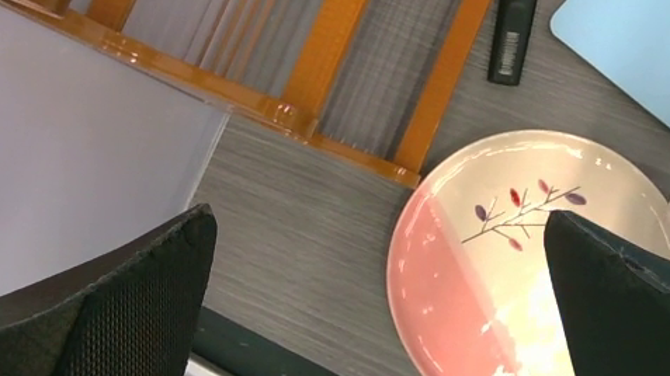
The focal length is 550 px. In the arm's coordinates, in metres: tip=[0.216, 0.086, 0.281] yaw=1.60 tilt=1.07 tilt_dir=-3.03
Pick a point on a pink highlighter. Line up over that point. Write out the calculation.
Pink highlighter: pixel (513, 16)
Spot straight below the gripper: (443, 240)
Error right in the image ≈ 0.057 m
Error up in the image ≈ 0.166 m
Image right, in the arm's axes = (cos(yaw), sin(yaw)) = (cos(1.60), sin(1.60)) = (-0.029, 1.000)
Image up, in the arm's axes = (-sin(yaw), cos(yaw)) = (-1.000, -0.029)
Move = error right × image right + error up × image up = 0.057 × (-0.029, 1.000) + 0.166 × (-1.000, -0.029) = (-0.168, 0.052) m
Goal = tip + move = (0.216, 0.086) + (-0.168, 0.052) = (0.048, 0.138) m
Length of the move = √((-0.168)² + 0.052²) = 0.176 m
Lined up already (within 0.02 m)? 0.176 ≥ 0.02, so no
